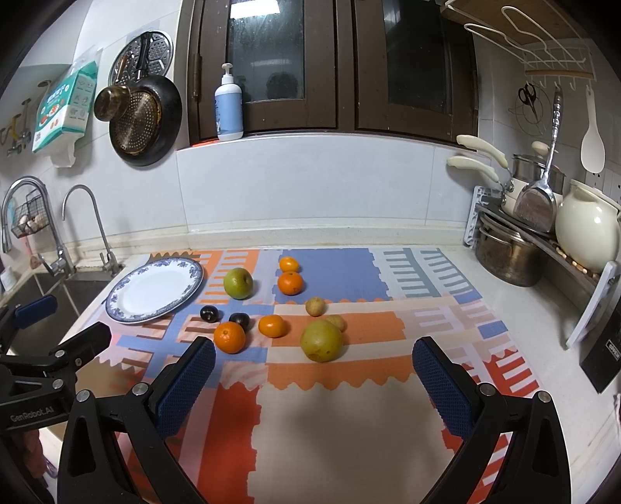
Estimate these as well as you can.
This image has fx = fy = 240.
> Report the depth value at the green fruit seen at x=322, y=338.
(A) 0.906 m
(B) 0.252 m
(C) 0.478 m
(B)
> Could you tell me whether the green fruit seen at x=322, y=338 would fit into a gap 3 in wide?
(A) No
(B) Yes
(B)
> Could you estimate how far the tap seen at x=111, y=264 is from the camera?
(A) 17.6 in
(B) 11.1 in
(A)
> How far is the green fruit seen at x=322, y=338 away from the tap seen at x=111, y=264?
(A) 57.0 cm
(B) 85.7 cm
(A)
